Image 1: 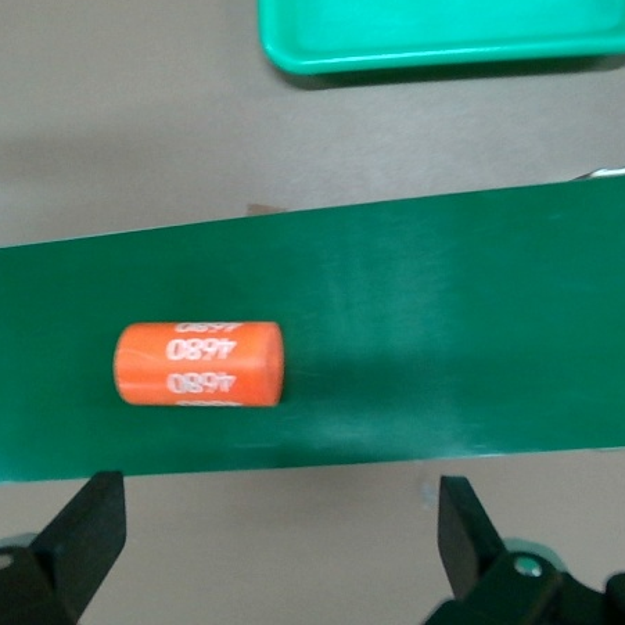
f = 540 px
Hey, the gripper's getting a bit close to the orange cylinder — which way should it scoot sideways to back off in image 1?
Right
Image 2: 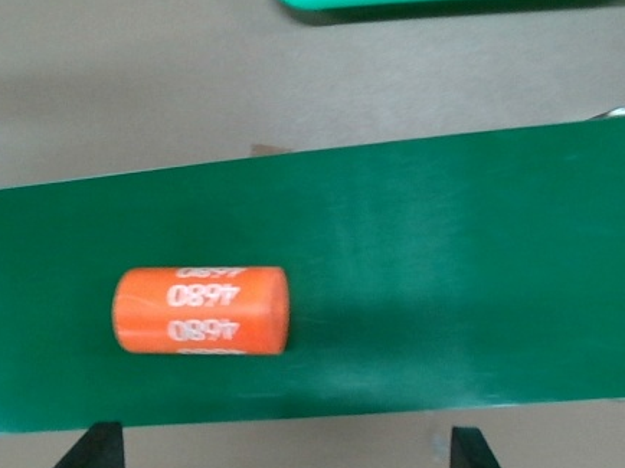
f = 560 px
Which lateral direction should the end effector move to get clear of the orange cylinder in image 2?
Right
